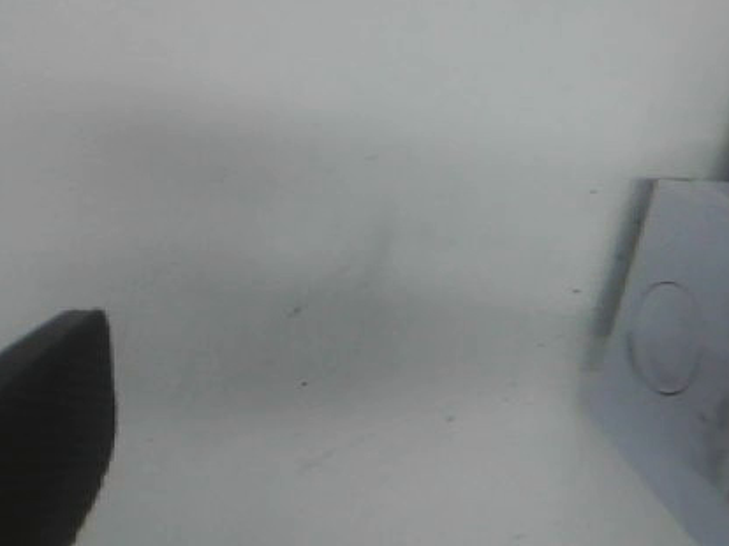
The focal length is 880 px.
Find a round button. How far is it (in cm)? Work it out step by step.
Position in the image: (664, 339)
Endpoints: (665, 282), (665, 393)
Span in the image = 393 - 282 = 111 px
Physical span ≈ 3.6 cm
Depth = focal length · physical span / span in the image = 880 · 3.6 / 111 = 28.5 cm
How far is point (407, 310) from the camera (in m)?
0.309
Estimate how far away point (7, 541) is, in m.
0.091
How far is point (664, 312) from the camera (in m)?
0.292
